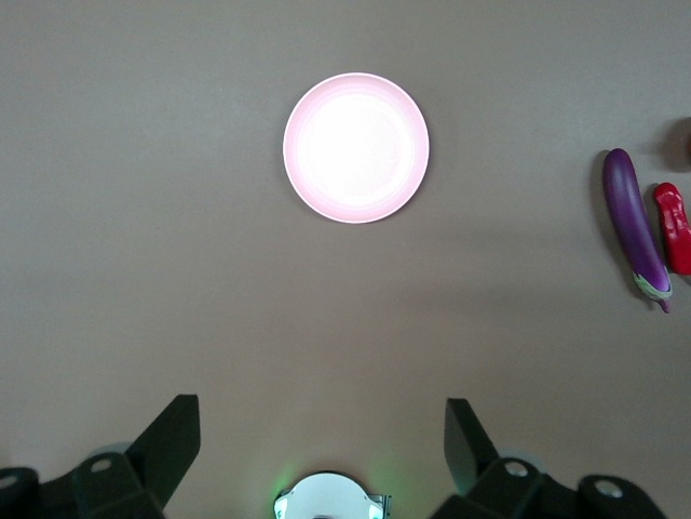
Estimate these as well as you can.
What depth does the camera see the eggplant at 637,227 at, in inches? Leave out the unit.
22.2
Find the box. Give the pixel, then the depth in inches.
can't see any box
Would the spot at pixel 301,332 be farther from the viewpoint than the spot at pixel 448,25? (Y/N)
Y
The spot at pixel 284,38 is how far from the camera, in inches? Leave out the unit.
22.1
